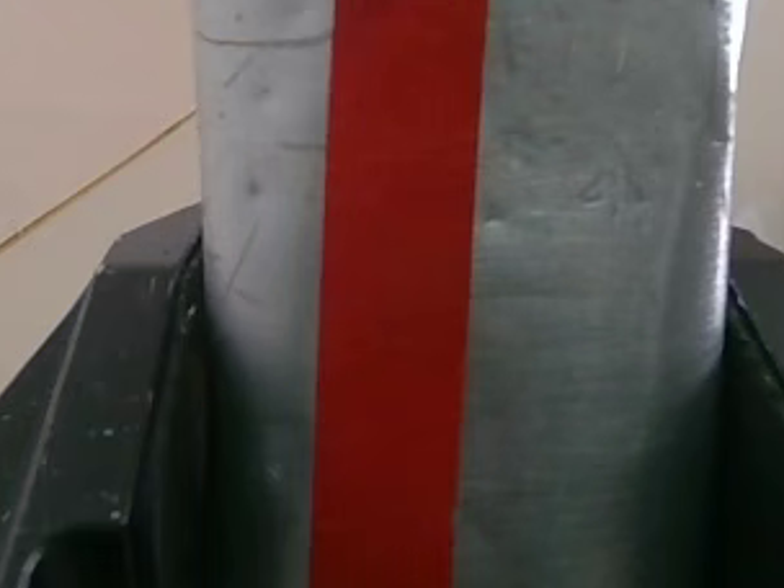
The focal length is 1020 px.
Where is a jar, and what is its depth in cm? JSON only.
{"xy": [468, 202], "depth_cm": 6.1}
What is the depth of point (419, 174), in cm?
6.1
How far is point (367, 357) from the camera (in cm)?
6.2
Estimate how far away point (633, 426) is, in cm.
6.6
